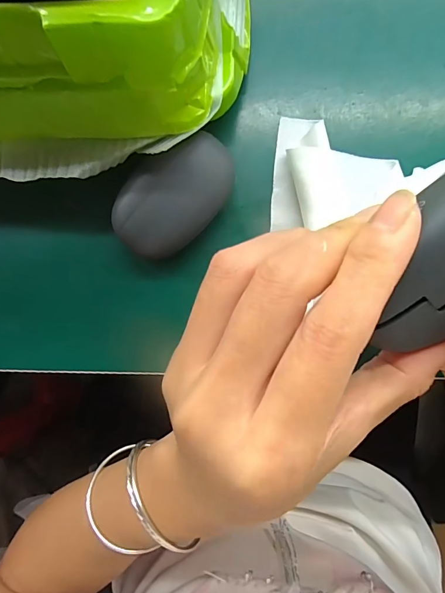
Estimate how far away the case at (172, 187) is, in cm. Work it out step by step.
Endpoints: (223, 144), (126, 246)
Real size ≈ 7.2 cm
Size in the image = √((223 − 126)² + (246 − 144)²) = 141 px
Focal length ≈ 370 px
Depth = focal length × real size / size in the image = 370 × 7.2 / 141 = 18.9 cm
